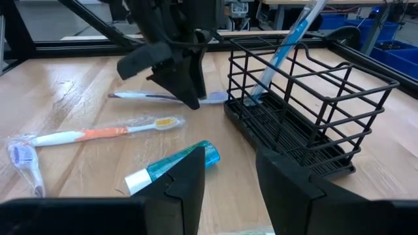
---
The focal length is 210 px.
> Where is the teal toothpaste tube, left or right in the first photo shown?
left
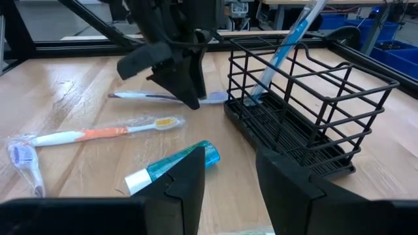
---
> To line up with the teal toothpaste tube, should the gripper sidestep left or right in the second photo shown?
left
